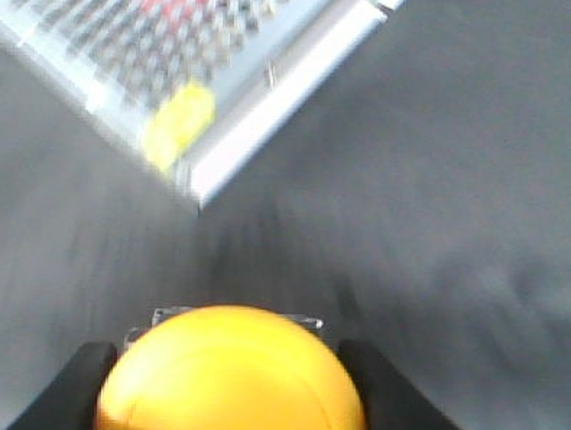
Prompt: Quick one: depth of the spot at x=469, y=188?
Options: 6.0 centimeters | 12.2 centimeters | 3.0 centimeters | 24.7 centimeters
Response: 24.7 centimeters

Prompt: please estimate depth for the spot at x=448, y=68
Options: 9.5 centimeters | 26.2 centimeters | 43.5 centimeters | 15.7 centimeters
Response: 26.2 centimeters

Prompt: whats closer to the camera the spot at x=259, y=367 or the spot at x=470, y=256
Options: the spot at x=470, y=256 | the spot at x=259, y=367
Response: the spot at x=259, y=367

Prompt: The spot at x=49, y=317: more than 10 centimeters from the lens or not?
Options: No | Yes
Response: Yes

Prompt: Along the viewing direction, how far away is the spot at x=516, y=410?
Options: 33.1 centimeters | 22.4 centimeters
Response: 22.4 centimeters

Prompt: How far is the spot at x=563, y=154 from the spot at x=516, y=410?
Options: 5.0 centimeters | 8.8 centimeters
Response: 8.8 centimeters

Prompt: What depth does the camera see the spot at x=563, y=154 at?
Options: 45.8 centimeters | 25.3 centimeters
Response: 25.3 centimeters

